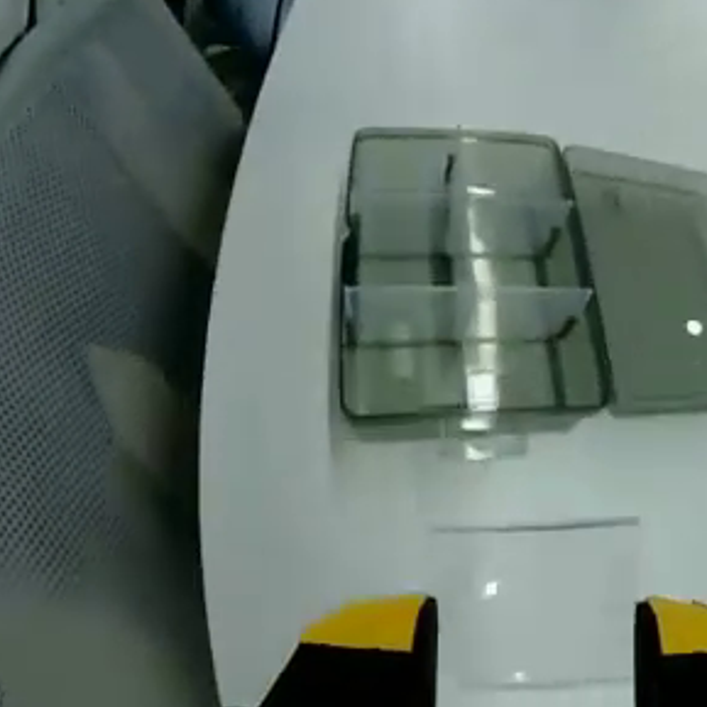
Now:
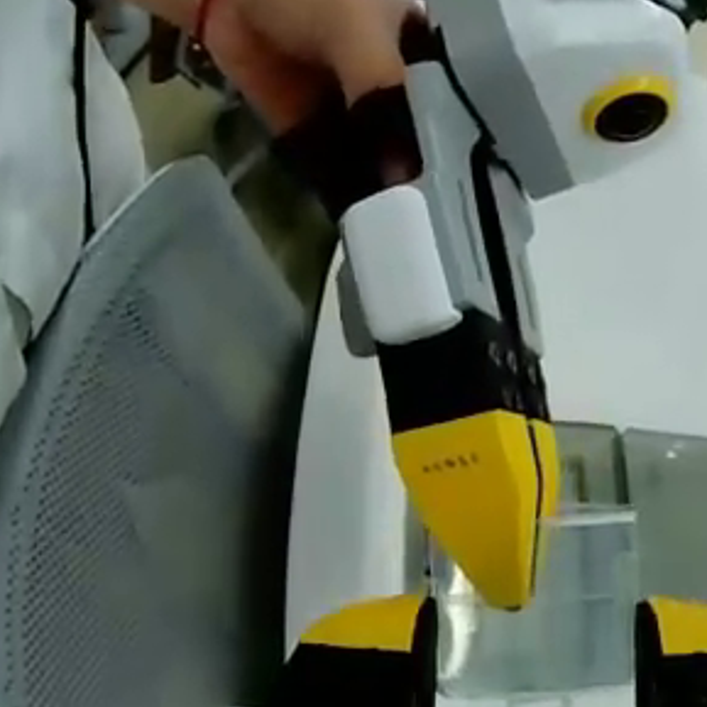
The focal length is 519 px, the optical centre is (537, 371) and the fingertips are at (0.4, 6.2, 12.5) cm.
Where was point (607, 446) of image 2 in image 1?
[549, 163]
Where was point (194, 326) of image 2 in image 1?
[128, 113]
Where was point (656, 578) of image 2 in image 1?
[631, 312]
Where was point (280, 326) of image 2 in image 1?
[216, 125]
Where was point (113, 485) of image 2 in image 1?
[32, 259]
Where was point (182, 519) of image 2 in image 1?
[102, 316]
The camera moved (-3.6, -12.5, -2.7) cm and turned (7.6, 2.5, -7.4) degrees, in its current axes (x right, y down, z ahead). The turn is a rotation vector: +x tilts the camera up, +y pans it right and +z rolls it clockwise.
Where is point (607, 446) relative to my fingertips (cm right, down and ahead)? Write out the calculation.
Same point in image 1: (549, 163)
Lens distortion: small
Without the rotation = (549, 163) rotated by (-7.6, -2.5, 7.4) degrees = (548, 241)
Disparity in y = 241 - 446 = -205 px
Pixels from centre = 241 - 371 = -130 px
Depth = (focal length * move down - pixels from centre * move ahead) / disparity = (519 * (-12.5) - (-130) * (-2.7)) / (-205) = (-6487.5 - 351) / (-205) = -6838.5 / (-205) = 33.4 cm
Right of the camera = (x - centre x) * depth / focal length = (607 - 537) * 33.4 / 519 = 4.5 cm
Down from the camera = (y - centre y) * depth / focal length = (446 - 371) * 33.4 / 519 = 4.8 cm
From the fingertips = (right, down, depth) - fingertips = (4.5, 4.8, 33.4) - (0.4, 6.2, 12.5) = (4.1, -1.4, 20.9) cm
Between the fingers? no
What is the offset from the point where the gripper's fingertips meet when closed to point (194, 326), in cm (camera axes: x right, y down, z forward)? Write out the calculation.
Same point in image 1: (128, 113)
Lens distortion: too large to triangulate
Depth by eye ≈ 22.3 cm
Right of the camera ≈ -17.5 cm
Down from the camera ≈ -2.3 cm
From the fingertips = (right, down, depth) - fingertips = (-17.5, -2.3, 22.3) - (0.4, 6.2, 12.5) = (-17.9, -8.5, 9.8) cm
Between the fingers? no
